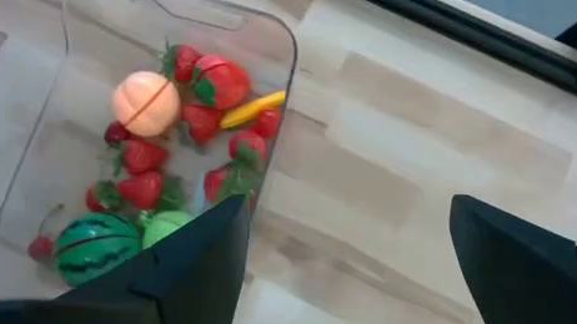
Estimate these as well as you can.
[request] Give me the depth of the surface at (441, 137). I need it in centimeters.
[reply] 35.5cm.
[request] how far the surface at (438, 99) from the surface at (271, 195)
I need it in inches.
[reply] 6.9in.
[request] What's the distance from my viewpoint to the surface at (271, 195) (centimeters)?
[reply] 36.3cm.
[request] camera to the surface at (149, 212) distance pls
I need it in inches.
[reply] 13.5in.
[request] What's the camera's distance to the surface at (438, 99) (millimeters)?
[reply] 361mm.
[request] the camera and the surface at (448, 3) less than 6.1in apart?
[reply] No.
